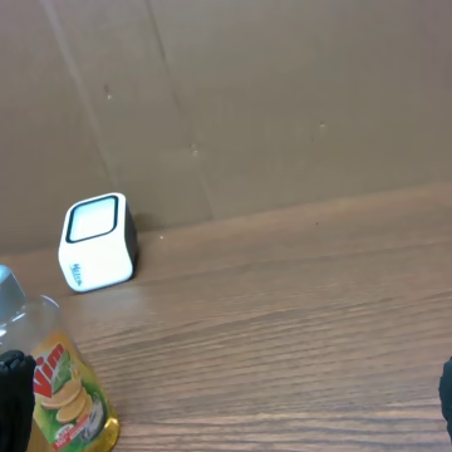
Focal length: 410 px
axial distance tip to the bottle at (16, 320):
0.135m
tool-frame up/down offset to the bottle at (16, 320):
0.090m down
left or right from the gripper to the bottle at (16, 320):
left
